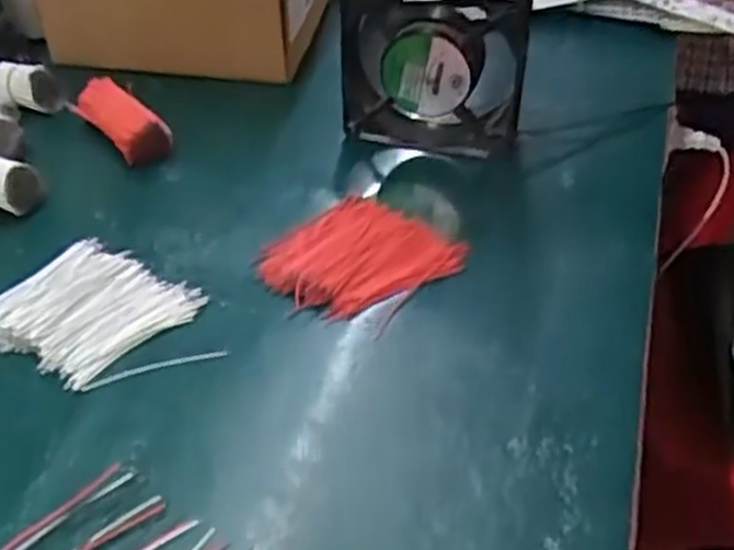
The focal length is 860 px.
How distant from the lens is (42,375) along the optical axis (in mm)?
462

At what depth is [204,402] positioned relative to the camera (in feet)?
1.480

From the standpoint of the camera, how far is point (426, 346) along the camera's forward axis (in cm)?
47.8

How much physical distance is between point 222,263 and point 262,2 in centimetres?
22.2

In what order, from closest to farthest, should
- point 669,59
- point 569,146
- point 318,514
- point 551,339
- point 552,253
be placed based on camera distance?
1. point 318,514
2. point 551,339
3. point 552,253
4. point 569,146
5. point 669,59

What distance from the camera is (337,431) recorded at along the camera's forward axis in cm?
43.0

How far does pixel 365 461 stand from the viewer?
1.365 ft

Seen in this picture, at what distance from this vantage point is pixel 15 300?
490mm

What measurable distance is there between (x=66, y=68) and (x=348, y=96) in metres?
0.277

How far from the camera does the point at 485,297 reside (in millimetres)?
509

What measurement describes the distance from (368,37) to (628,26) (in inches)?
11.16

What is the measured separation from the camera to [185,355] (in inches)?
18.67

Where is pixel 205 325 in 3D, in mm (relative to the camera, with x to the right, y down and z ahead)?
(-93, 29, 492)

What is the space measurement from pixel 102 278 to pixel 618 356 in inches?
11.60

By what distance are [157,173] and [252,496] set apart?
285mm

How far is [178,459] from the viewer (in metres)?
0.418

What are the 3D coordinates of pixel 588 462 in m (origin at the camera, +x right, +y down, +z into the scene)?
(0.103, 0.089, 0.424)

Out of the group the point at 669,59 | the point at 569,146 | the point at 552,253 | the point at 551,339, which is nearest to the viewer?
the point at 551,339

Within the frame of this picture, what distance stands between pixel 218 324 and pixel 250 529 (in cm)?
14.3

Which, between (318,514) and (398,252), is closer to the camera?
(318,514)

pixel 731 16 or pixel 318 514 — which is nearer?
pixel 318 514

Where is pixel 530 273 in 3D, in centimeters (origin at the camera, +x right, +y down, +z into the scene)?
(9.6, -0.1, 52.5)

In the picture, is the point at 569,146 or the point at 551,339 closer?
the point at 551,339
